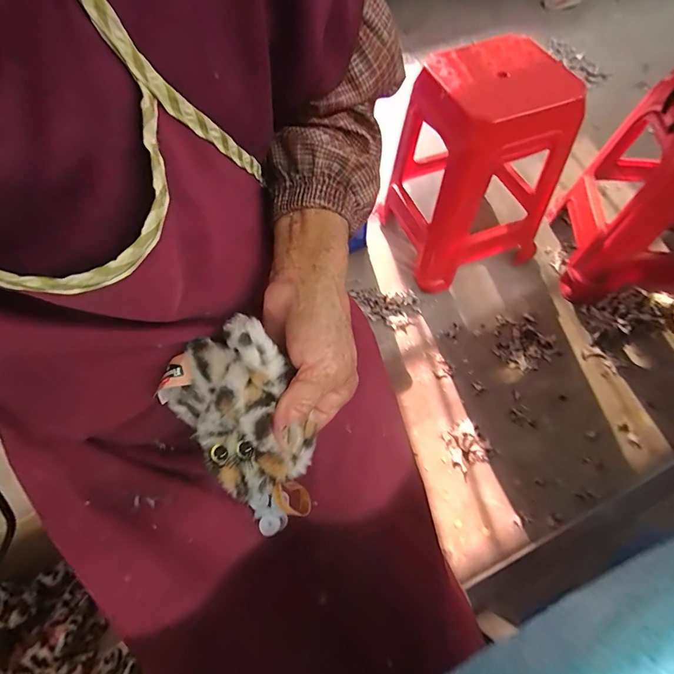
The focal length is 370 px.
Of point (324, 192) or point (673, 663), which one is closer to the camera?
point (673, 663)

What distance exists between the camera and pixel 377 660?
27.4cm

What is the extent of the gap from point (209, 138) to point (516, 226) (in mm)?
1013

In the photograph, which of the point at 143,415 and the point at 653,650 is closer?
the point at 653,650

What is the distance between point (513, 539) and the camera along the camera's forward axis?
81.5 centimetres

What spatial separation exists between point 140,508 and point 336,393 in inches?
7.61

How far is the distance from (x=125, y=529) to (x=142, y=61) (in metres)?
0.308

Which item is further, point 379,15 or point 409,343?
point 409,343

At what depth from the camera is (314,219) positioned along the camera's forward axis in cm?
25.1

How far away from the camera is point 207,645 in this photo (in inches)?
11.27

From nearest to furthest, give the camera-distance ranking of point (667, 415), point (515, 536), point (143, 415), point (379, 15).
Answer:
point (379, 15) → point (143, 415) → point (515, 536) → point (667, 415)

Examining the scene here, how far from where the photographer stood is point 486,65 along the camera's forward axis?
2.695 feet

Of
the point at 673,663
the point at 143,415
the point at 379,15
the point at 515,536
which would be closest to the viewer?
the point at 673,663

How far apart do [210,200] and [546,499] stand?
965mm

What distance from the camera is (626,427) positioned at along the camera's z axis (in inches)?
36.48

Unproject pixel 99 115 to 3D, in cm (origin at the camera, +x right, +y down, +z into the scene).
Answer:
(-9.1, -8.4, 14.0)

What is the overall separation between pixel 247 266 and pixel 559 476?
932 mm

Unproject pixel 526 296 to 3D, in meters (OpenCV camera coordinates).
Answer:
(0.550, -0.117, 1.072)

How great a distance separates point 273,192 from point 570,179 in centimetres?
162.7

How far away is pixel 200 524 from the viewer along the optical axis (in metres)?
0.311

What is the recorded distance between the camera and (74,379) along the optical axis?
20.7 cm

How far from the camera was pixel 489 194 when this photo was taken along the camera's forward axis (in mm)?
1258

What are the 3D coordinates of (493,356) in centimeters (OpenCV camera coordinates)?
(43.8, 5.5, 103.0)
